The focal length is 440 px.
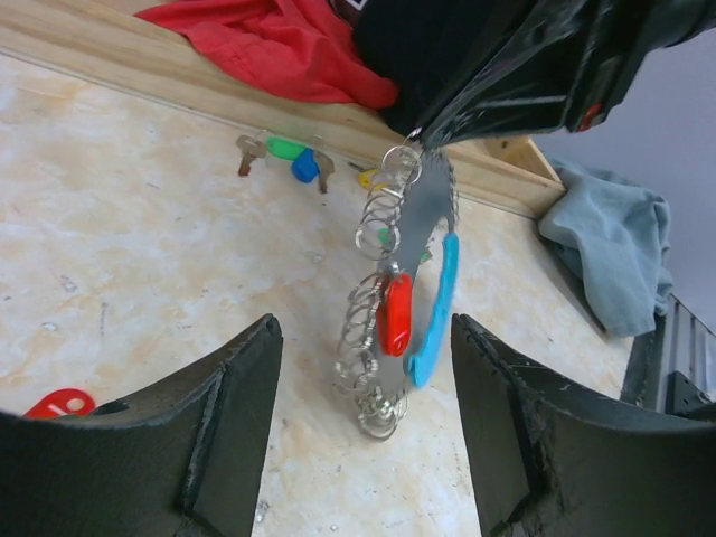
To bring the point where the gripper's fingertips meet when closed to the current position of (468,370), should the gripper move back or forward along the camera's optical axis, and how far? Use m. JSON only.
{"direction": "back", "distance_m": 0.026}

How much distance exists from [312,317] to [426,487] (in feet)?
0.40

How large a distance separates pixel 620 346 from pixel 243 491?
0.49 metres

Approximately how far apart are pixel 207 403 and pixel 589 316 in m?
0.49

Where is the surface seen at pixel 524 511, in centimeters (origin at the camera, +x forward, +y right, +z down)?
(8.0, 3.0, 4.5)

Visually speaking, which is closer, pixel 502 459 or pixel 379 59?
pixel 502 459

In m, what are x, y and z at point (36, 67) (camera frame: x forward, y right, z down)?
(0.294, -0.222, -0.137)

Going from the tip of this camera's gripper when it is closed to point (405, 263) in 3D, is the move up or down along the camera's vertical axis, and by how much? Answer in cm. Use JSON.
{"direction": "up", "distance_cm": 2.3}

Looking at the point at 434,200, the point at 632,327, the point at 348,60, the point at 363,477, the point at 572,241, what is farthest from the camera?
the point at 572,241

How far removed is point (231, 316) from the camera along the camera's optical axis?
0.836 ft

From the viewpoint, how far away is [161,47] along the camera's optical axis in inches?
11.92

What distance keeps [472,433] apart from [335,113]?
0.32 metres

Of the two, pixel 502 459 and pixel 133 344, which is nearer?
pixel 502 459

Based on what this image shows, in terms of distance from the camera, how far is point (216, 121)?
357mm

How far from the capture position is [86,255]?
0.23 meters

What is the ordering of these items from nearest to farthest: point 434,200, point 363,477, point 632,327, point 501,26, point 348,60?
point 501,26
point 363,477
point 434,200
point 348,60
point 632,327

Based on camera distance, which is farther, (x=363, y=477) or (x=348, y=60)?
(x=348, y=60)

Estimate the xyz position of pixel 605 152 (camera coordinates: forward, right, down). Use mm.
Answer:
(655, 366, -176)

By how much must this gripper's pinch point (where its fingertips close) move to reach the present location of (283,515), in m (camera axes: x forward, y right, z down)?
(0.055, -0.039, 0.097)

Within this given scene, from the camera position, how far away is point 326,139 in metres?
0.40

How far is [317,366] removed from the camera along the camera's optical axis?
264mm

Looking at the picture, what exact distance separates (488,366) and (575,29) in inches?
6.98

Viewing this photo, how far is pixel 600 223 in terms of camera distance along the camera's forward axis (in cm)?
51.4

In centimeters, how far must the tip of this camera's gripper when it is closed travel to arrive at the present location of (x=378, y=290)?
8.8

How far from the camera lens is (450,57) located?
0.31 meters

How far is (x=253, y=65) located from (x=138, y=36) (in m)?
0.08

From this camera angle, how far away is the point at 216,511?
0.09 metres
